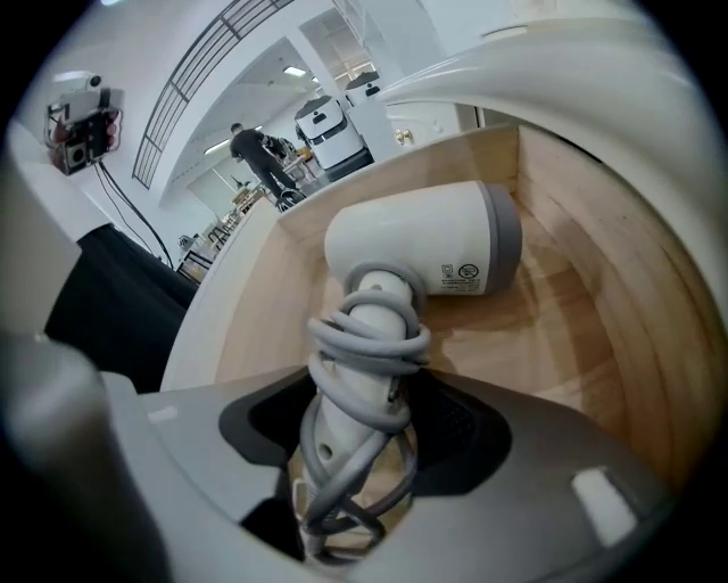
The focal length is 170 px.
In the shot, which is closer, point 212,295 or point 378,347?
point 378,347

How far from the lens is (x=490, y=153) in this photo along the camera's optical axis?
11.2 centimetres

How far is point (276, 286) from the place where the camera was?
15.9 centimetres

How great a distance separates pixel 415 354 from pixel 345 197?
0.156 metres

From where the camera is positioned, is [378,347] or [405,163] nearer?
[378,347]

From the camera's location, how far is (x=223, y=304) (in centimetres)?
11.2

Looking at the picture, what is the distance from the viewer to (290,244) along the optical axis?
7.46 inches

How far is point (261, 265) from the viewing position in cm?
14.9

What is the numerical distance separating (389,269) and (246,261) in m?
0.130

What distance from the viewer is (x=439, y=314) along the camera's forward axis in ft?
0.433

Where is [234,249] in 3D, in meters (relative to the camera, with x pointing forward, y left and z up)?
(0.134, 0.118, 0.034)

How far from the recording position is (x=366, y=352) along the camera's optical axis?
0.067 metres

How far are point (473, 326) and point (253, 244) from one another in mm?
205

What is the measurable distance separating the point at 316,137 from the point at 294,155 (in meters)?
1.776

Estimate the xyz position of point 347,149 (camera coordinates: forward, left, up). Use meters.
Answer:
(1.835, 0.212, 1.746)

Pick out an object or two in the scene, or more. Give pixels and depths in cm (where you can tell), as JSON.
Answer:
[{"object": "white hair dryer", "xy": [422, 244], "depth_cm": 9.2}, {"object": "open pale wooden drawer", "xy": [568, 330]}]

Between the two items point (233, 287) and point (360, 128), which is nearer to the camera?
point (233, 287)

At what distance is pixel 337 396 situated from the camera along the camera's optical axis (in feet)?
0.201
